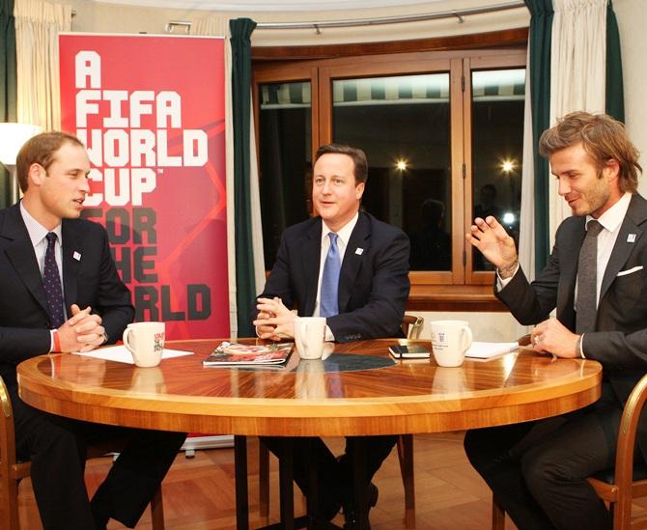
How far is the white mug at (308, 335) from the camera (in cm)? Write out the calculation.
Edge pixels: (310, 317), (310, 359)
Physical size ~ 10.5 cm
Apparent size = 359 - 317 = 42 px
Focal length ~ 690 px
Depth = focal length * physical size / apparent size = 690 * 10.5 / 42 = 172.5 cm
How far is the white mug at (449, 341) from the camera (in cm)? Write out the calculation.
Edge pixels: (451, 320), (451, 367)
Physical size ~ 10.8 cm
Apparent size = 367 - 320 = 47 px
Depth = focal length * physical size / apparent size = 690 * 10.8 / 47 = 158.6 cm
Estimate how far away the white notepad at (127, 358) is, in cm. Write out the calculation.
Edge pixels: (76, 354), (193, 353)
Physical size ~ 31.2 cm
Apparent size = sqrt((193 - 76)**2 + (354 - 353)**2) = 117 px
Depth = focal length * physical size / apparent size = 690 * 31.2 / 117 = 184.0 cm
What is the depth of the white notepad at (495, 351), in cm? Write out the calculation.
Edge pixels: (467, 349), (516, 349)
Physical size ~ 13.0 cm
Apparent size = 516 - 467 = 49 px
Depth = focal length * physical size / apparent size = 690 * 13.0 / 49 = 183.1 cm
